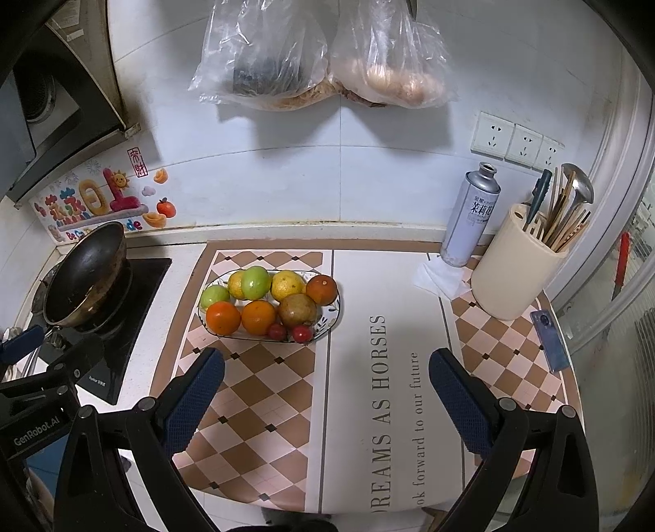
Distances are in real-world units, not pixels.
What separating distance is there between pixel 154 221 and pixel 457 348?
804 mm

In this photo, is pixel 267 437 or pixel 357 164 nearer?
pixel 267 437

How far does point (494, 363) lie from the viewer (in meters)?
0.39

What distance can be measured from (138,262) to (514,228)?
90.0 cm

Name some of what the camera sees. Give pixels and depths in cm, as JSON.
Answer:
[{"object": "small cherry tomatoes", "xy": [302, 334], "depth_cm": 39.9}, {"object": "checkered mat", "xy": [254, 393], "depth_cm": 38.2}, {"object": "oranges", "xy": [223, 318], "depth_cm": 40.1}, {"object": "oval plate", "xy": [333, 315], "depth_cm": 45.4}]

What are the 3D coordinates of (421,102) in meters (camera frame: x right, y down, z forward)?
(0.134, -0.247, 0.273)

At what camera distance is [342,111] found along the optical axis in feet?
1.25

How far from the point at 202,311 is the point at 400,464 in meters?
0.45

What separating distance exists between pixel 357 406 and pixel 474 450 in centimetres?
33.7

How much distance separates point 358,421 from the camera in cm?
35.1

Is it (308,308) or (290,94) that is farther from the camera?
(308,308)

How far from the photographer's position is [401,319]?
467 mm

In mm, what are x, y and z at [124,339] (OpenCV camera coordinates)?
(-460, 141, 430)

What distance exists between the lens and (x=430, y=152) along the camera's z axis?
0.43 m

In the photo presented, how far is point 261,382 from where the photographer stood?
395 mm

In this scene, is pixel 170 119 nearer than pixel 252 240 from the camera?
Yes

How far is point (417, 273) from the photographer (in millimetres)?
532

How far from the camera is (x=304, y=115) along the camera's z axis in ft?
1.27
